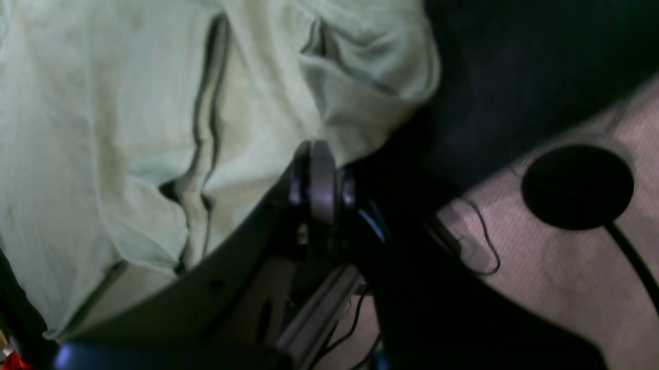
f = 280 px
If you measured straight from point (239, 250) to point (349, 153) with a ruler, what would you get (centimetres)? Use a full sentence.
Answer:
A string stretched from point (239, 250) to point (349, 153) would measure 5.2 cm.
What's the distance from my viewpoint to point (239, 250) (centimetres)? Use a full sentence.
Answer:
The camera sees point (239, 250) at a depth of 6.7 cm.
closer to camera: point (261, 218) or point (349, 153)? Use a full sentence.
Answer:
Point (261, 218) and point (349, 153) differ in depth, and the closer of them is point (261, 218).
